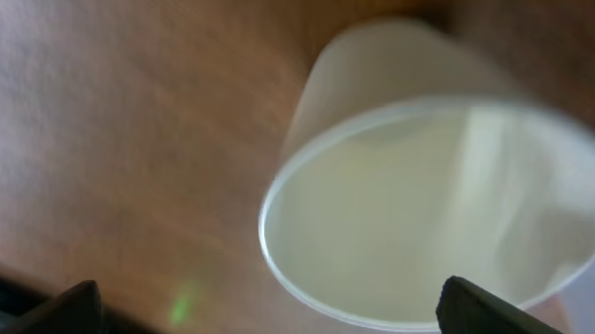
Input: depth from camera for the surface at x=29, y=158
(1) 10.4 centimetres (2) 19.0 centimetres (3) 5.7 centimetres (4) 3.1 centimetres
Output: 2
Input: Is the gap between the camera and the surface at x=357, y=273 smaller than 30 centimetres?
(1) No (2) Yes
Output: 2
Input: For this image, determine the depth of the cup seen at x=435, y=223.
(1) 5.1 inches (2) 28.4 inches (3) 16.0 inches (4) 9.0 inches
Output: 1
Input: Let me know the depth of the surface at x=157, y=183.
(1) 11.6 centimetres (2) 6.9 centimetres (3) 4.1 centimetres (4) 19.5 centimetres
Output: 4
